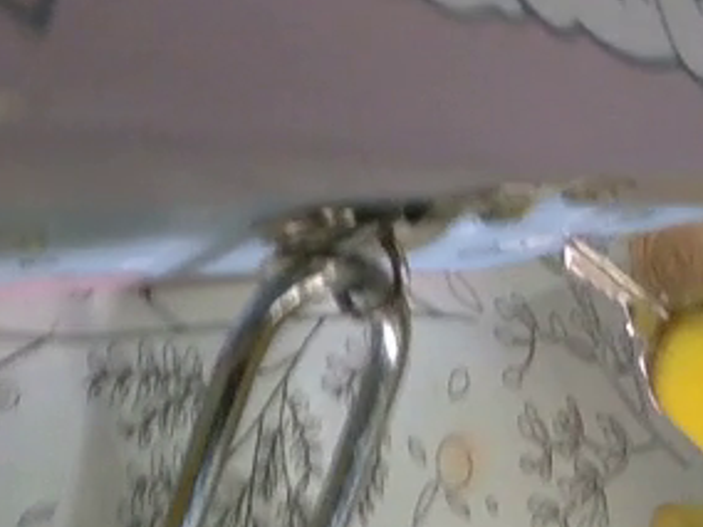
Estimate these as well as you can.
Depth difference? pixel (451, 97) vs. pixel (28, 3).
0.8 inches.
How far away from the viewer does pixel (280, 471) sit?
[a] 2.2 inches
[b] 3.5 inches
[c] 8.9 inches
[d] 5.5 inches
d
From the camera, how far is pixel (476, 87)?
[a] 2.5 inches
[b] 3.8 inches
a
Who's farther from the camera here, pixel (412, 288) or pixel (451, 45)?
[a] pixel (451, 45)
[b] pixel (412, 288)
b
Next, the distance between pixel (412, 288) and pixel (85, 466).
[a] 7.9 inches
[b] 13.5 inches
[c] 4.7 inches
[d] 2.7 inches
d
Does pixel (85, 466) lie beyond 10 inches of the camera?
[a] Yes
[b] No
b
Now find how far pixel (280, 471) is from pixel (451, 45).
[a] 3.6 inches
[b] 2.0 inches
a
